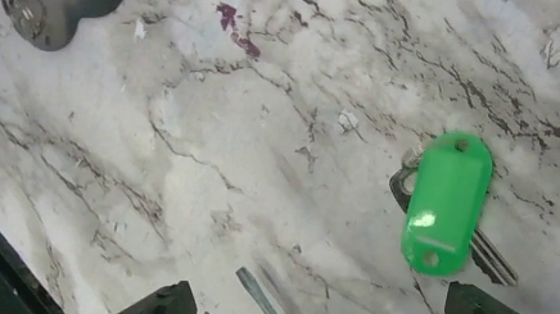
will need to grip the bright green plastic tag, how wide is it
In inches, please.
0.8in
Length of the bright green plastic tag (longest side) in inches?
1.9in
From where this photo was taken, how far away is the bright green plastic tag in inches?
6.0in
